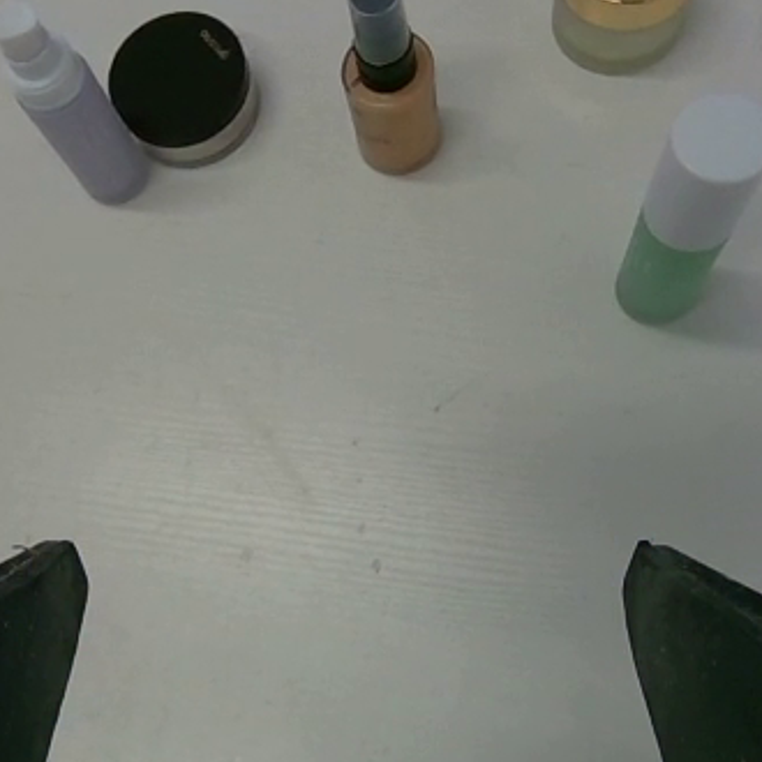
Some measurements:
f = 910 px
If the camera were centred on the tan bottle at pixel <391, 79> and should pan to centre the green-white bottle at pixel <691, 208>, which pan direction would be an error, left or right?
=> left
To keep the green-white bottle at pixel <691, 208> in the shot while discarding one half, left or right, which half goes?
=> left
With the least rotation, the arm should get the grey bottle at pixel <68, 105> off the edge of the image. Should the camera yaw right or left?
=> right
